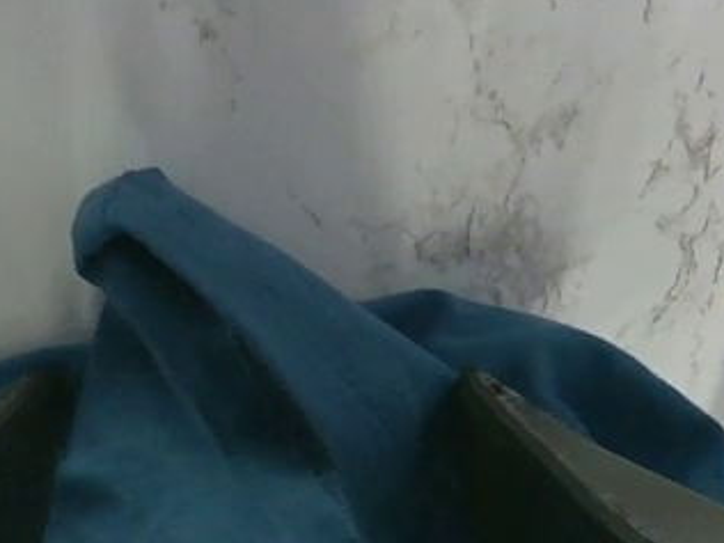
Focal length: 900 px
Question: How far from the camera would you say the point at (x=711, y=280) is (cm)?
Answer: 21 cm

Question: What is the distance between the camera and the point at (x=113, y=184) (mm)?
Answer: 137 mm

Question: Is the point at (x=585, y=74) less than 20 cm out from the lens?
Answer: yes

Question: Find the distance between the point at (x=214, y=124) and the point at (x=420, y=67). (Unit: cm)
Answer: 4 cm

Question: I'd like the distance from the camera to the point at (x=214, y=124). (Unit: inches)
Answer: 6 in

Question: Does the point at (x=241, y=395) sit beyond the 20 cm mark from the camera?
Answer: no

